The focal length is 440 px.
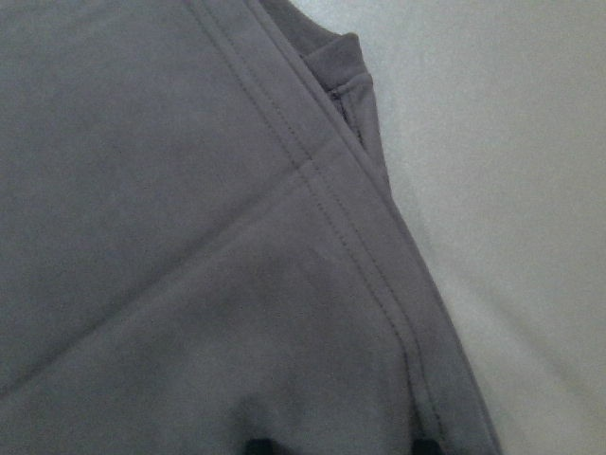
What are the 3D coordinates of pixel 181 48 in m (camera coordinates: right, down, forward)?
(-0.054, -0.077, 0.191)

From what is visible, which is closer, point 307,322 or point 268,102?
point 307,322

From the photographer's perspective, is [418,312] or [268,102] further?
[268,102]

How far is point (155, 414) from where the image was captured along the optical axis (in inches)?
6.23

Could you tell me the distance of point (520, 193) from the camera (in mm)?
164

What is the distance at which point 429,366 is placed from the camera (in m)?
0.153

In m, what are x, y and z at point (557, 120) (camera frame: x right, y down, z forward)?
(0.098, -0.041, 0.169)

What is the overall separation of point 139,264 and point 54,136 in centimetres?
7.1

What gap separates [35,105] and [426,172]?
0.558ft

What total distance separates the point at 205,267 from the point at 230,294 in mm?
14

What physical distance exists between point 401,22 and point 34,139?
16.5cm

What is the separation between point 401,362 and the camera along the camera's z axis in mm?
154

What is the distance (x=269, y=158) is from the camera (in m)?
0.175

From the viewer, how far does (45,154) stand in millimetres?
186

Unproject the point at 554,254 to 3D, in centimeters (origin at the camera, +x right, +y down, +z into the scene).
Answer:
(9.0, 1.0, 15.8)

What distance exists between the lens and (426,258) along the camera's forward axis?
0.162 m

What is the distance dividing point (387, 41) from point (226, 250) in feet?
0.360

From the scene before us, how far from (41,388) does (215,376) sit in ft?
0.220

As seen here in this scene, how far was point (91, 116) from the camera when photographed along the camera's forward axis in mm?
188

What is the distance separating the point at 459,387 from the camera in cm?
15.0
